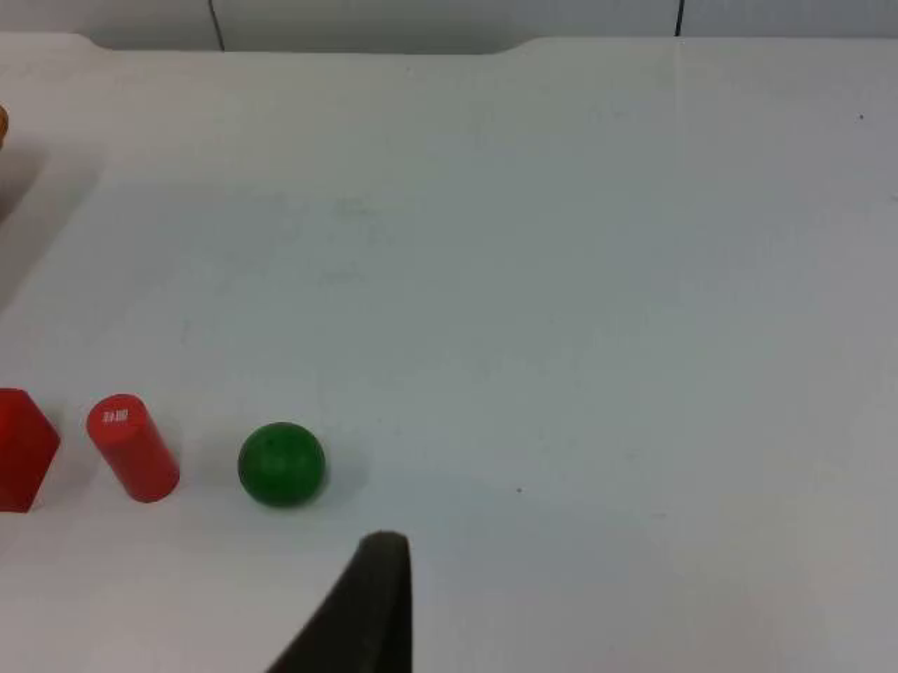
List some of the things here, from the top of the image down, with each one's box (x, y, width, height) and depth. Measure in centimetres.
1. red cylinder: [87, 394, 93, 108], 41.0 cm
2. green ball: [239, 422, 87, 86], 42.1 cm

